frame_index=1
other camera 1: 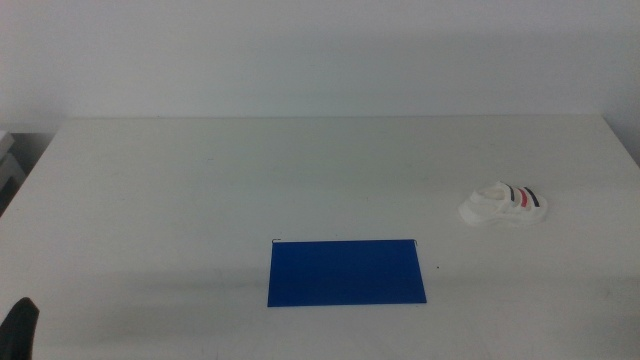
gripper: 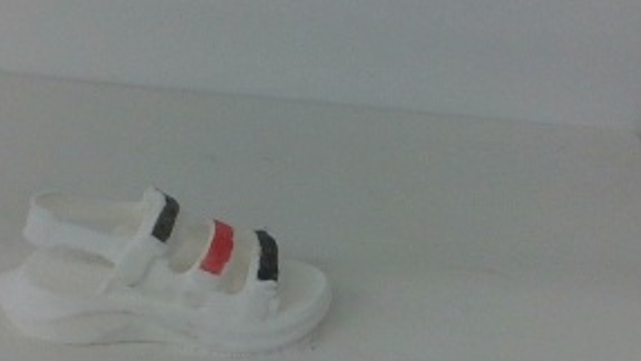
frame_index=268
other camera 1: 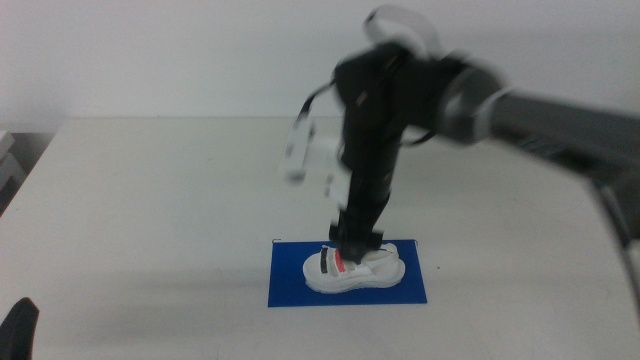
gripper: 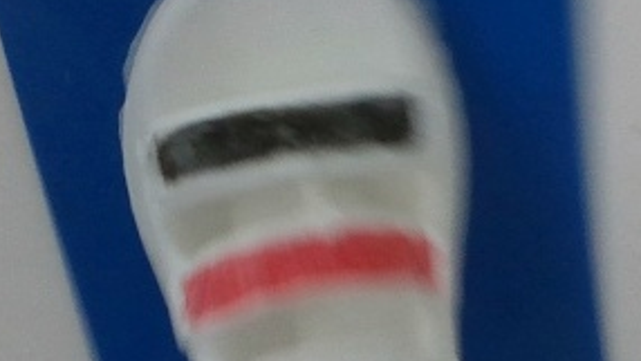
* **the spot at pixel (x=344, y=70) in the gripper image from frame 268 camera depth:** 18.5 centimeters.
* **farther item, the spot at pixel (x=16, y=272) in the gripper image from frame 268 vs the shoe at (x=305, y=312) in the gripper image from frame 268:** The spot at pixel (x=16, y=272) in the gripper image from frame 268.
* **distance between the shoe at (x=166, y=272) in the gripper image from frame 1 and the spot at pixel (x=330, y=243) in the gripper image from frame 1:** 11.5 centimeters.
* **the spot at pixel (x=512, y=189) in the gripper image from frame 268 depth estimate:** 20.2 centimeters.
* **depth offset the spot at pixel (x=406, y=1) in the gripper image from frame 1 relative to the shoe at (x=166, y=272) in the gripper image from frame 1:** 22.1 centimeters.
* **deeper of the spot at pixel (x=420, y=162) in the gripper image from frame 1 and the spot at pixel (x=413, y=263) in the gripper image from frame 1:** The spot at pixel (x=420, y=162) in the gripper image from frame 1.
